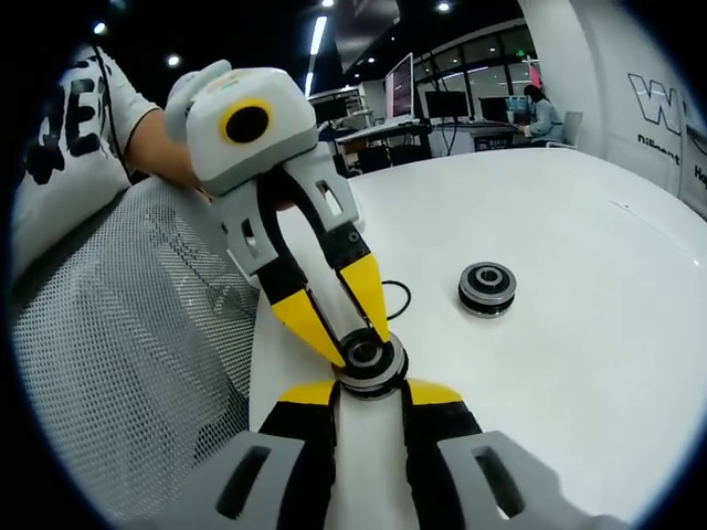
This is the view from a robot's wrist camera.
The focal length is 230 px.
How much distance separates the camera from point [210, 178]?
Options: 9 cm | 25 cm | 15 cm
-> 9 cm
How far is point [560, 304] from point [475, 233]?
Options: 27 cm | 12 cm | 18 cm
-> 12 cm
How far into the scene is point [371, 236], counting from the camera?
Options: 15 cm | 27 cm | 8 cm
-> 27 cm
Which is closer to where the photo was taken from, point [560, 304] or point [189, 137]?
Options: point [560, 304] | point [189, 137]
-> point [189, 137]
